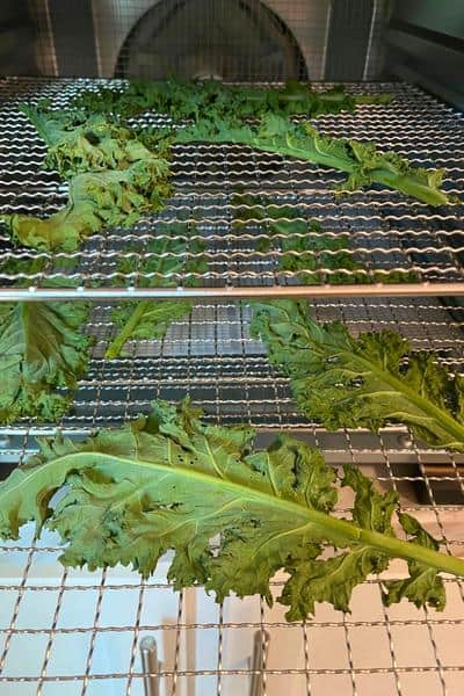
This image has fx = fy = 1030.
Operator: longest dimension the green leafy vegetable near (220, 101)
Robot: The estimate for the length of the green leafy vegetable near (220, 101) is 32.0 cm.
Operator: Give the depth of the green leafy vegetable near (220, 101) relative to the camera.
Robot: The camera is separated from the green leafy vegetable near (220, 101) by 103.6 cm.
